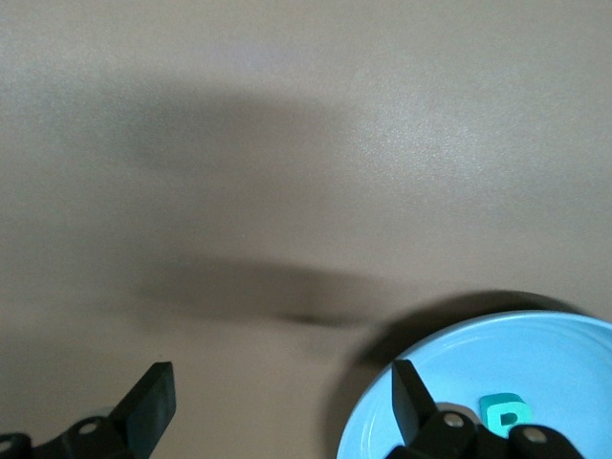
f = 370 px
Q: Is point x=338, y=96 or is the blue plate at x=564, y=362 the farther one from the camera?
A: The blue plate at x=564, y=362 is the farther one.
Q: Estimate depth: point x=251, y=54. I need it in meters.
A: It's 0.174 m away.
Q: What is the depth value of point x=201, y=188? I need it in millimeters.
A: I'd estimate 190 mm.
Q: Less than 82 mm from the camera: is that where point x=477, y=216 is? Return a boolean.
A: False
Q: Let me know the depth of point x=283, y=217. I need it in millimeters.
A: It's about 193 mm away.
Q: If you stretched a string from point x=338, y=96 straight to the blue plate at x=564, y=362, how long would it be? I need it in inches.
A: Roughly 7.6 in.
